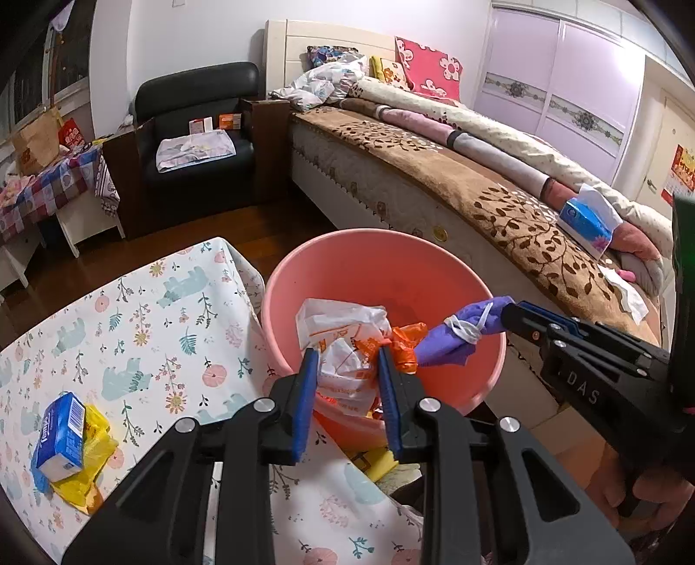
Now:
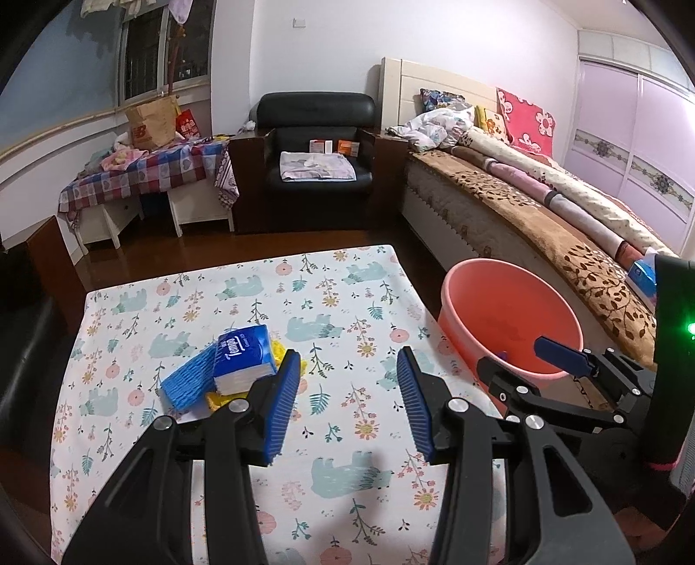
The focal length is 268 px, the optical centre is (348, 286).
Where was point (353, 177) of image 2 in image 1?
[232, 152]
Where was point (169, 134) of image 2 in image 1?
[53, 150]
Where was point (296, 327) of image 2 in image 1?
[109, 381]
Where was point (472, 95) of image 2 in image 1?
[366, 47]
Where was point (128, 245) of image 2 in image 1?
[37, 280]
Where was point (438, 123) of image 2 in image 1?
[323, 77]
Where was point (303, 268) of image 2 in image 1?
[119, 297]
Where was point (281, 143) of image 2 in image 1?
[161, 131]
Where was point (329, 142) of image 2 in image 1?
[208, 119]
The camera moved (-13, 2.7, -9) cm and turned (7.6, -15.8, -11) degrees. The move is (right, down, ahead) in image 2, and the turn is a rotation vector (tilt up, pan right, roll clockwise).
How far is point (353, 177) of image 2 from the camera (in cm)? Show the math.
Match in image 1: (232, 152)
Lens distortion: too large to triangulate
Depth ~ 125.8 cm
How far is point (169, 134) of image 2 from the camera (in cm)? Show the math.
Match in image 1: (53, 150)
Lens distortion: too large to triangulate
Depth ~ 123.6 cm
